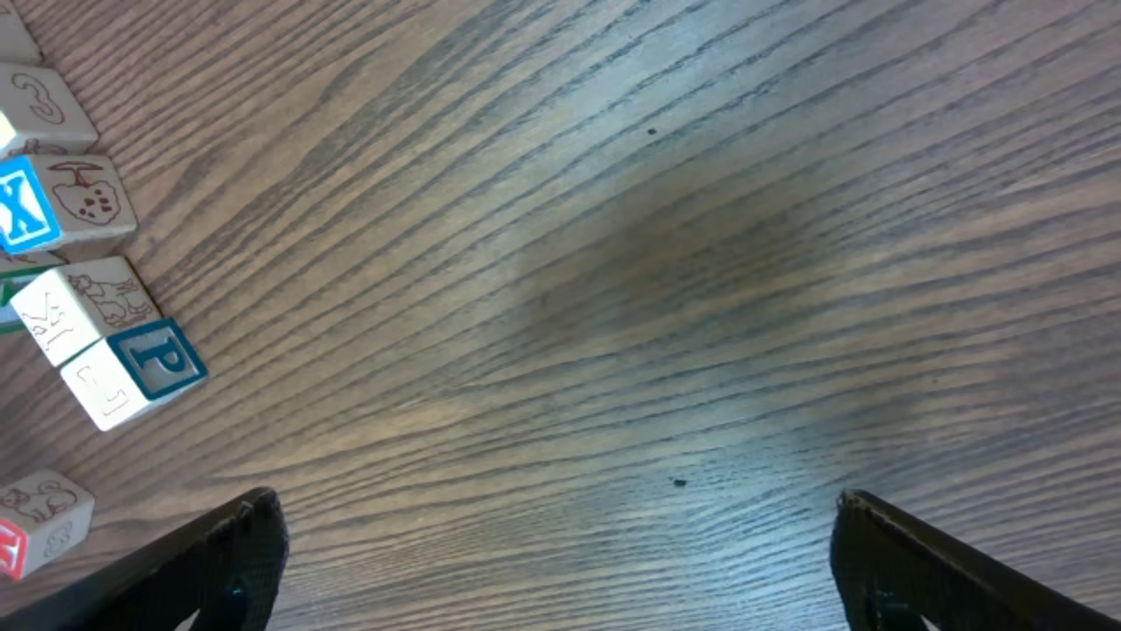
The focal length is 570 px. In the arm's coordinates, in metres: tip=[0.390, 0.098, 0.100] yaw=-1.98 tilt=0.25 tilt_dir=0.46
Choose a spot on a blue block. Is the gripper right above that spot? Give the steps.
Blue block: at (28, 221)
Where the gripper would land: (617, 334)
Offset right in the image ≈ -0.209 m
Offset up in the image ≈ 0.037 m
Image right, in the arm's axes = (cos(yaw), sin(yaw)) = (cos(-1.98), sin(-1.98)) = (-0.398, -0.917)
Image up, in the arm's axes = (-sin(yaw), cos(yaw)) = (0.917, -0.398)
Move = offset right * image right + offset up * image up = -0.209 * (-0.398, -0.917) + 0.037 * (0.917, -0.398) = (0.117, 0.177) m
New position = tip + move = (0.390, 0.098) + (0.117, 0.177) = (0.507, 0.275) m
Distance to move = sqrt(0.117^2 + 0.177^2) = 0.212 m
Lined up (within 0.02 m)? 0.212 >= 0.02, so no
